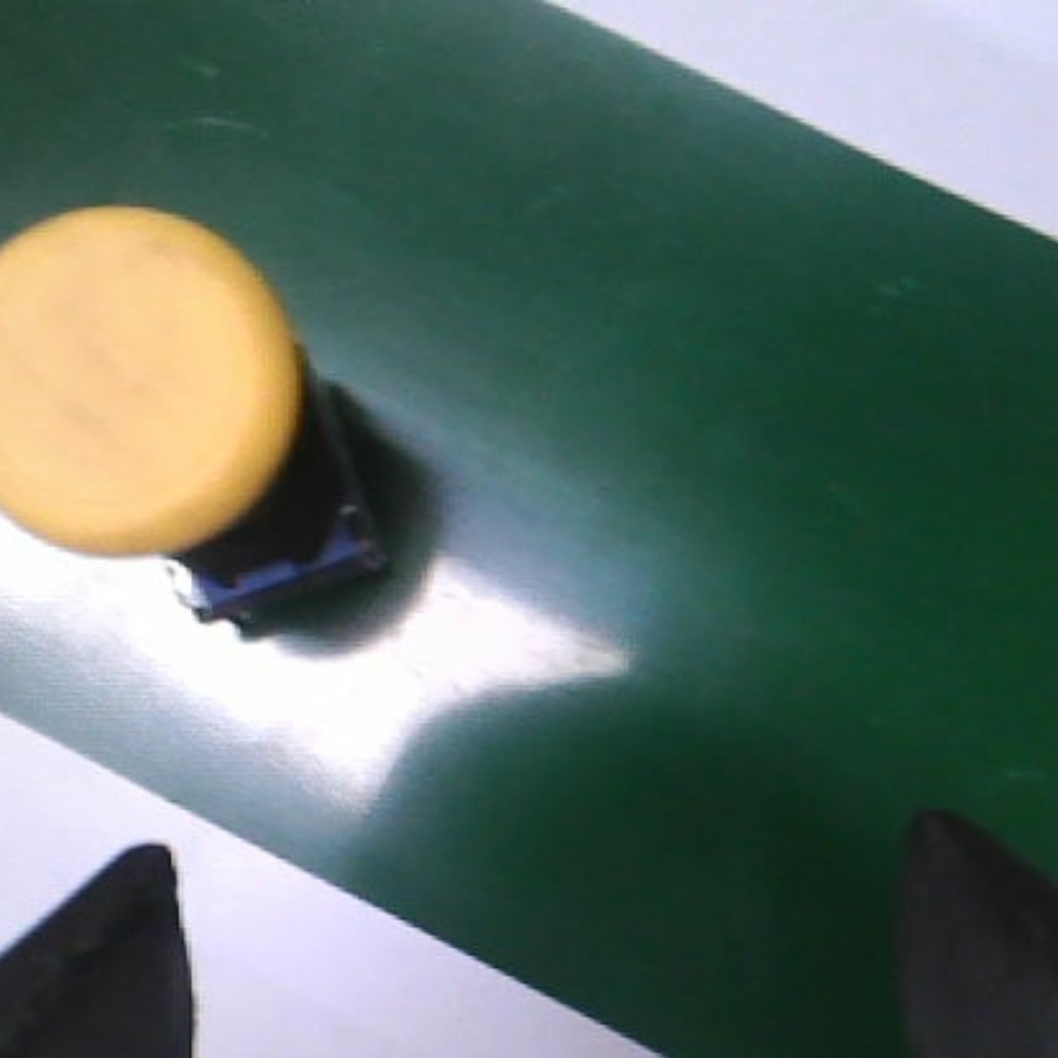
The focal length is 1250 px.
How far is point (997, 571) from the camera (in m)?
0.204
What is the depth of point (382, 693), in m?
0.203
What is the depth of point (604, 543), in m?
0.205
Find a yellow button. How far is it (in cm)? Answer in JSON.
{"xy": [121, 364], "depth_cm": 13.4}
